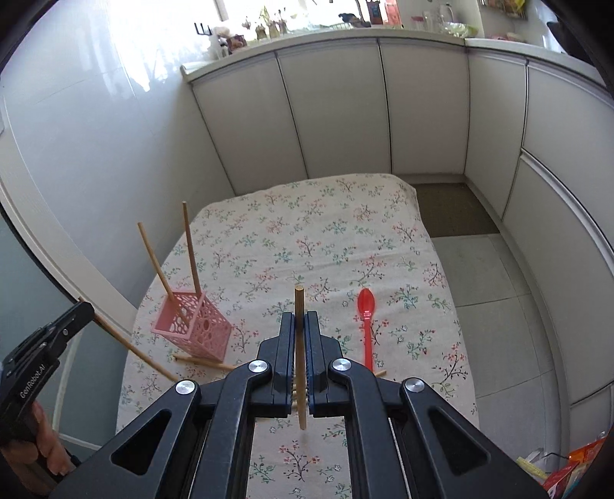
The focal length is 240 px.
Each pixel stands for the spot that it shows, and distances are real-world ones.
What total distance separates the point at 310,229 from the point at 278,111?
0.674 metres

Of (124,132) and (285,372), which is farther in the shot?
(124,132)

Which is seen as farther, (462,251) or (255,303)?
(462,251)

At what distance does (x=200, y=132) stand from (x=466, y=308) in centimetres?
125.7

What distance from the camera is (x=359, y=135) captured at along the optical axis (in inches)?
35.68

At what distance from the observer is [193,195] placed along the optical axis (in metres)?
0.866

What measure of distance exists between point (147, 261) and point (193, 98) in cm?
75.6

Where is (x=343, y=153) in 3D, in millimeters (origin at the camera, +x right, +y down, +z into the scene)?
(199, -479, 984)

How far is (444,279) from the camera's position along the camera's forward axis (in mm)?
358

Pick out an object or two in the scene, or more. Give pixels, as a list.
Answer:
- counter (332, 36)

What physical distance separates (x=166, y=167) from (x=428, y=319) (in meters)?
0.882

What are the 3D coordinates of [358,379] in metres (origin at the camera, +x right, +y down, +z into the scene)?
(0.020, 0.040, 0.070)

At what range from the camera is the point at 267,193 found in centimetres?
65.0

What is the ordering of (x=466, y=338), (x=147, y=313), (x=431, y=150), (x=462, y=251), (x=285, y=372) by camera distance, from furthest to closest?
(x=431, y=150) → (x=462, y=251) → (x=466, y=338) → (x=147, y=313) → (x=285, y=372)

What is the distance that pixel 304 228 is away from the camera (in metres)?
0.523

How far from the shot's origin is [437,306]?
1.050 feet

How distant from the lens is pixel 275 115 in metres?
0.877

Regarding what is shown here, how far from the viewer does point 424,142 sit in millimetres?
873
